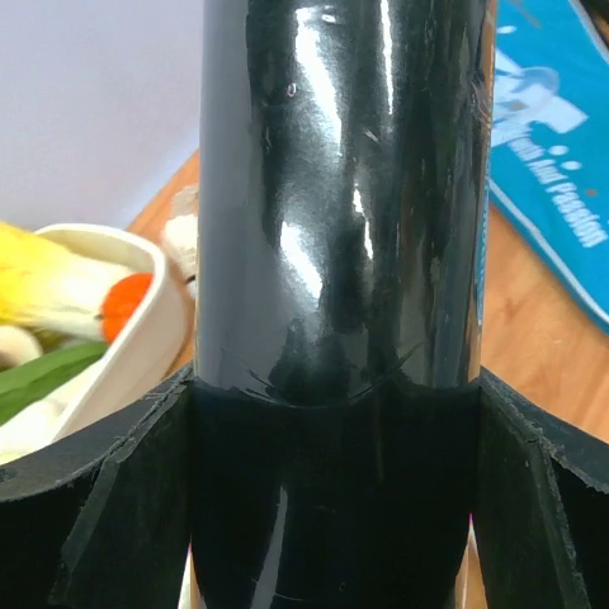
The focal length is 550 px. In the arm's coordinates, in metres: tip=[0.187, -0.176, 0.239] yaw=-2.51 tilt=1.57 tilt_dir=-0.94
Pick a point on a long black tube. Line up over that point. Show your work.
Long black tube: pixel (348, 91)
Going straight down, the gripper lands at: (336, 374)
Error right in the picture ≈ 0.035 m
Error up in the picture ≈ 0.008 m
Picture right, in the arm's axes = (cos(yaw), sin(yaw)) = (cos(-2.51), sin(-2.51)) = (-0.807, -0.590)
Picture up, in the arm's axes = (-sin(yaw), cos(yaw)) = (0.590, -0.807)
Move = error right * picture right + error up * picture up = 0.035 * (-0.807, -0.590) + 0.008 * (0.590, -0.807) = (-0.024, -0.027) m
New position = tip + move = (0.187, -0.176) + (-0.024, -0.027) = (0.163, -0.203) m
Length of the move = sqrt((-0.024)^2 + (-0.027)^2) = 0.036 m
Lined up before moving (within 0.02 m)? 0.036 >= 0.02, so no
